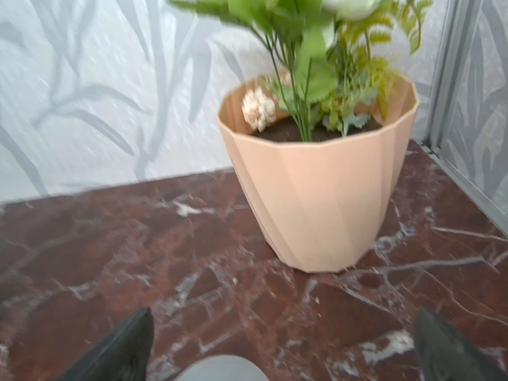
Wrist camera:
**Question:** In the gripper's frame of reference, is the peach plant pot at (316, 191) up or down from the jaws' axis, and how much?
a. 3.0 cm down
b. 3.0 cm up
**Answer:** a. 3.0 cm down

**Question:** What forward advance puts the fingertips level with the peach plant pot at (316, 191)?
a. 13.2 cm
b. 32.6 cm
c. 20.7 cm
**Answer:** a. 13.2 cm

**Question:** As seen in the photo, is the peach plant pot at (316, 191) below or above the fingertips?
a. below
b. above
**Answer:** b. above

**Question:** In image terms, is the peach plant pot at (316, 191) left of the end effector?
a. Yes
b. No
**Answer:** b. No

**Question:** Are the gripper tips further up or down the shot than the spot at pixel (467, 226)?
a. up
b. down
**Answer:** b. down

